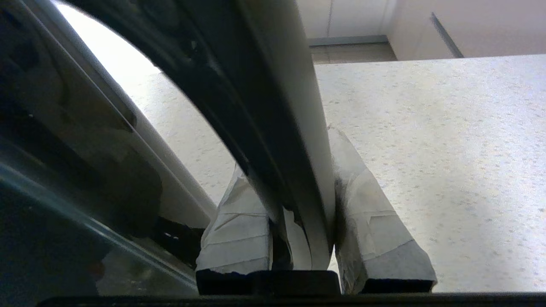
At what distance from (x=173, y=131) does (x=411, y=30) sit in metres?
1.467

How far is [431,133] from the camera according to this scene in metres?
0.320

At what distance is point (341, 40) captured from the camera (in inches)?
65.69

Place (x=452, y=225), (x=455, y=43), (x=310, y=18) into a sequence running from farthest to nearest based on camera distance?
(x=310, y=18) > (x=455, y=43) > (x=452, y=225)

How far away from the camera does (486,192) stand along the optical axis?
0.273 m

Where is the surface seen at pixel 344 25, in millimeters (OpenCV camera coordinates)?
(407, -748, 1593)

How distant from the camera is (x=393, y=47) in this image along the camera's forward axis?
1.615 metres

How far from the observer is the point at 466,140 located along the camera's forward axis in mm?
311

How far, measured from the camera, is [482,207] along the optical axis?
265 mm

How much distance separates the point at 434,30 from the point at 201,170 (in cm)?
130.8

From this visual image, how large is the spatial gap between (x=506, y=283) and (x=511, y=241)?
1.56 inches

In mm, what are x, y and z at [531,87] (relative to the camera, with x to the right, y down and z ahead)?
(336, -88, 356)

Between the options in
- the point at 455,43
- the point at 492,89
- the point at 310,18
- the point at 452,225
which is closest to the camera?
the point at 452,225

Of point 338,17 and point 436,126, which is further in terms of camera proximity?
point 338,17

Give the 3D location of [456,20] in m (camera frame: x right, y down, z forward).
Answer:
(0.699, -0.515, 1.049)

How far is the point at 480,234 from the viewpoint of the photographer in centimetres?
24.9

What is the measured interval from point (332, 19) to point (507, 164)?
4.890 ft

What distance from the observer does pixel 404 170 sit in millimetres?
293

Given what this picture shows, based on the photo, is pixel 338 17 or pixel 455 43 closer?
pixel 455 43

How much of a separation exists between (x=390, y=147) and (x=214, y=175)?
7.85 inches

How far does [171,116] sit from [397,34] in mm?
1586

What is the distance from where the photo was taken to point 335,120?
0.339 metres

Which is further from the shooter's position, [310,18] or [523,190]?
[310,18]
